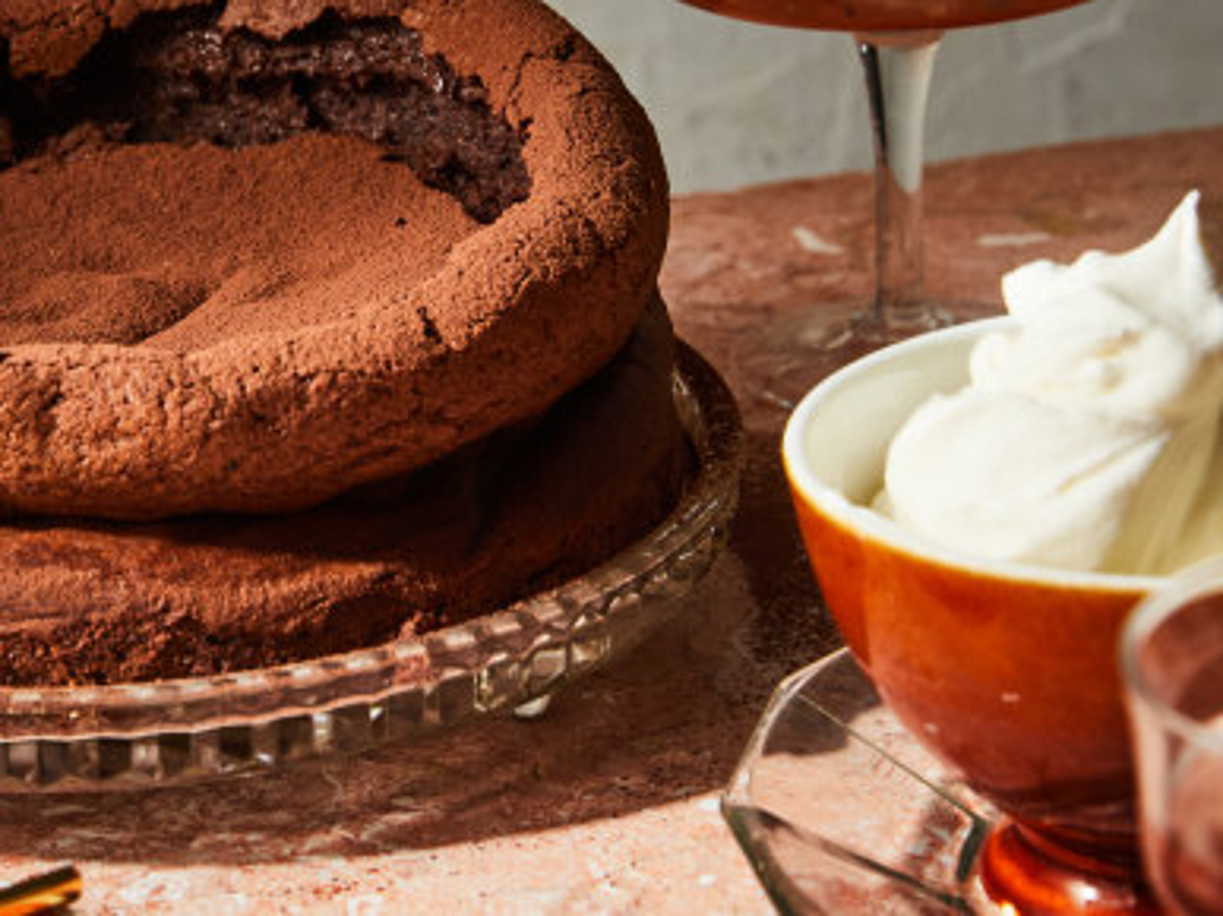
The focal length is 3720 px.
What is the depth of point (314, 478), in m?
0.687
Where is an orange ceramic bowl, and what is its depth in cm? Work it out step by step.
Location: (968, 617)
Endpoints: (823, 383), (1113, 851)
Span in pixels = √((1113 - 823)² + (851 - 383)²) = 551 px
True span ≈ 9.0 cm
Distance from the camera = focal length × true span / span in pixels = 3720 × 9.0 / 551 = 60.8 cm
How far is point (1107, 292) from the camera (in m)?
0.620
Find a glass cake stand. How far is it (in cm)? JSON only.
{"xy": [134, 709], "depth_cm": 67.1}
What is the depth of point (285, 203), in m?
0.812
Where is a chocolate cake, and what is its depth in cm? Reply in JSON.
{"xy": [90, 317], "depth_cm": 75.4}
